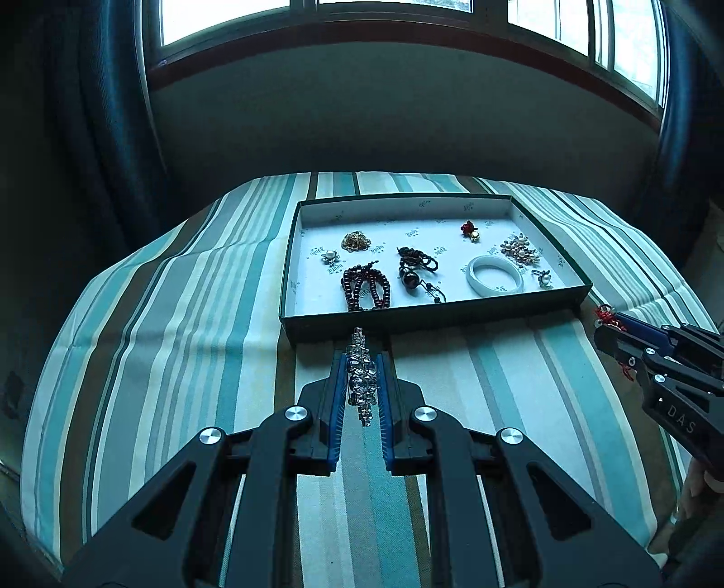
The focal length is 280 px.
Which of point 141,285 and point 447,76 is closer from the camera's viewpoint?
point 141,285

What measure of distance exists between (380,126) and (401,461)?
816 millimetres

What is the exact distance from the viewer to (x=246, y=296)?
0.287 m

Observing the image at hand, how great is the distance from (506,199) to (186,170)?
3.015 feet

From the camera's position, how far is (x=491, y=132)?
68.7 centimetres

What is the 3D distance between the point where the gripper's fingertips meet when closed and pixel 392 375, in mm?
32

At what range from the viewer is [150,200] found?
0.608 metres

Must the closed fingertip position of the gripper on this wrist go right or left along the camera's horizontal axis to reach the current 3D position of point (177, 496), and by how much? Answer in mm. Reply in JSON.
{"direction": "left", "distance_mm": 47}

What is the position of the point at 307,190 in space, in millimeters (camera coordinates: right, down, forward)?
(-109, -204, 516)

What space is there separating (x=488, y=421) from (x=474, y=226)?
11.12 inches

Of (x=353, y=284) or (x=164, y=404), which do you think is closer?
(x=164, y=404)

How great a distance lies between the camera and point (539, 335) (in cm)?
23.8

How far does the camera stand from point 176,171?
28.22 inches

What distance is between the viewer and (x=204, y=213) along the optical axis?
49.7cm

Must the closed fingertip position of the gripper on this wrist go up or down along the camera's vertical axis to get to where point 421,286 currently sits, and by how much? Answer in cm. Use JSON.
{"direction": "up", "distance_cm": 4.3}

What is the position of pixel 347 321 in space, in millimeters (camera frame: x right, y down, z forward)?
(-12, 22, 225)

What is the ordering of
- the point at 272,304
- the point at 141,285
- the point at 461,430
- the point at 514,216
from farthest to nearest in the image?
the point at 514,216 > the point at 141,285 > the point at 272,304 > the point at 461,430

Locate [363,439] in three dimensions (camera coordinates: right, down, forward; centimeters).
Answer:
(0.1, 10.5, 18.2)

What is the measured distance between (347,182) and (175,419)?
49.6 centimetres

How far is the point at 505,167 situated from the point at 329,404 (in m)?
0.952

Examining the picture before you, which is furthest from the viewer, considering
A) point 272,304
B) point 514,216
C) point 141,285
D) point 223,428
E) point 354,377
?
point 514,216

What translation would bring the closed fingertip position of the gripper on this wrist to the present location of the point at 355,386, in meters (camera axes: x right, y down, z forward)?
(-0.002, 0.003, -0.021)

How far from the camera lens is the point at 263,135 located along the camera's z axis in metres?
0.683

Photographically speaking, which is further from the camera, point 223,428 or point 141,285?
point 141,285

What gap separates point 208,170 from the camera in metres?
0.739

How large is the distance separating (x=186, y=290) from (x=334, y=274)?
18.7 centimetres

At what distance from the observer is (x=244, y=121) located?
0.647m
